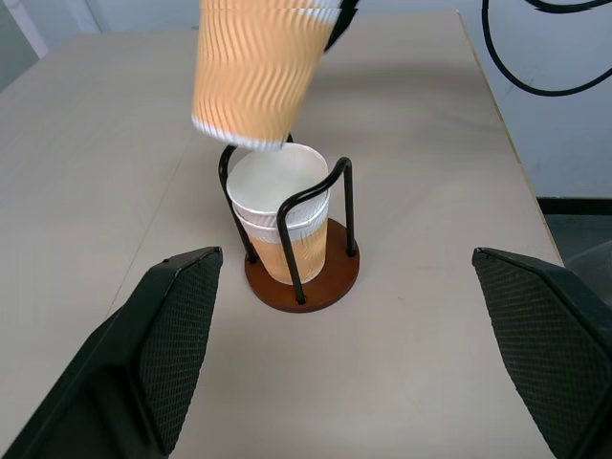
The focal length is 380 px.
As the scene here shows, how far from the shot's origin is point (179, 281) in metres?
0.074

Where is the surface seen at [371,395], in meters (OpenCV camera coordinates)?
(0.047, 0.116, 0.265)

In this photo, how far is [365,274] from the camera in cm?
32.8

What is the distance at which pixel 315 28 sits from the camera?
18.4 centimetres

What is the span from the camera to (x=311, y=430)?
0.838 feet

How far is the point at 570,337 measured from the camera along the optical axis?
0.216 feet

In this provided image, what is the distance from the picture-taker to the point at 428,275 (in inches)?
12.61

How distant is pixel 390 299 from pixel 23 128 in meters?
0.583

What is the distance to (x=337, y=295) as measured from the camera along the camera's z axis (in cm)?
31.0

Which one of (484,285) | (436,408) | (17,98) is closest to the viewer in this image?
(484,285)

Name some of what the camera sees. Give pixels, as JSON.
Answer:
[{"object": "wire cup holder", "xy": [301, 245]}]

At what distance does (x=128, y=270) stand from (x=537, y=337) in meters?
0.360

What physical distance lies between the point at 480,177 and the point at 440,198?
0.052 m

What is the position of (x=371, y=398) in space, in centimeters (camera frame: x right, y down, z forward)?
(4.6, 11.7, 26.4)

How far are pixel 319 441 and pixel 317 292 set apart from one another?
0.360ft

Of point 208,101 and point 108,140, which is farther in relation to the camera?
point 108,140

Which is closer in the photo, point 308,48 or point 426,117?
point 308,48

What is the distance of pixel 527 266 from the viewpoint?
8.0cm
